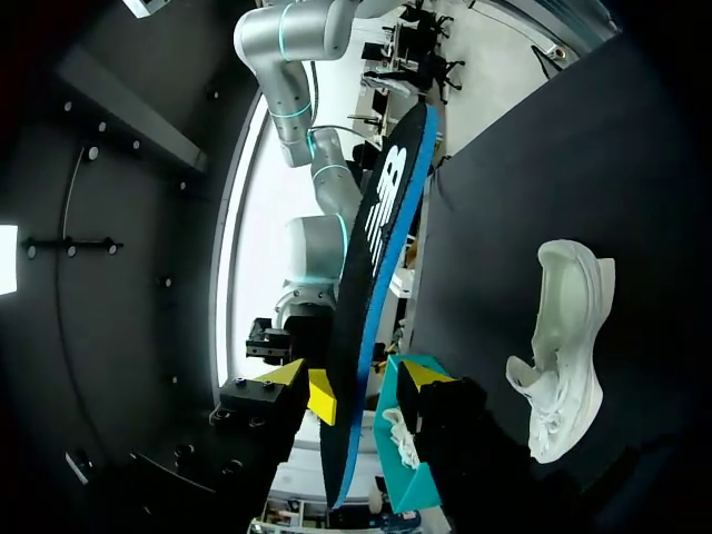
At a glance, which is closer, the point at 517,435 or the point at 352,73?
the point at 517,435

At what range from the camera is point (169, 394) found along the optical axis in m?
2.304

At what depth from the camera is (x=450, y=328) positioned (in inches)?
23.45

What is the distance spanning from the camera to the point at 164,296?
2309 mm

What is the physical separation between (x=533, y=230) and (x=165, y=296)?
346.6 cm

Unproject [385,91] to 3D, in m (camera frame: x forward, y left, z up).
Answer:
(2.464, -0.419, 2.437)

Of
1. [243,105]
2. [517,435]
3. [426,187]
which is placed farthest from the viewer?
[243,105]

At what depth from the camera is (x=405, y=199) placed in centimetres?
7.4

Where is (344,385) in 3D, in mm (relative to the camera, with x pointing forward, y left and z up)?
(104, 5, -54)

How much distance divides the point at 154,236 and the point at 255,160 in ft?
5.851

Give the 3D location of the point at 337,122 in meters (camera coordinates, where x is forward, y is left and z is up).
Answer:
(2.969, 0.247, 2.213)

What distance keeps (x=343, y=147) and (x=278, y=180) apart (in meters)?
1.030

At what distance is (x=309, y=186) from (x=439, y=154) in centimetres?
176.4

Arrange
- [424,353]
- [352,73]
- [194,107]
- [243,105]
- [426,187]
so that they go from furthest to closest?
[352,73]
[243,105]
[194,107]
[426,187]
[424,353]

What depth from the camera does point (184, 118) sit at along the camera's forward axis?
1.917 m

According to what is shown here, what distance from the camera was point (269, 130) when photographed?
291.9 centimetres

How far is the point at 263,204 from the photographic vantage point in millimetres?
2989

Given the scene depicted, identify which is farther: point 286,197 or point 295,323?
point 286,197

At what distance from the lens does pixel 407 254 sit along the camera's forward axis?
285.9 centimetres

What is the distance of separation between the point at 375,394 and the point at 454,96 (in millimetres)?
4220

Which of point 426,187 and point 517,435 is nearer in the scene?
point 517,435

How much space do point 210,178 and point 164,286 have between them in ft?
5.101

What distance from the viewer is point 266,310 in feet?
10.097
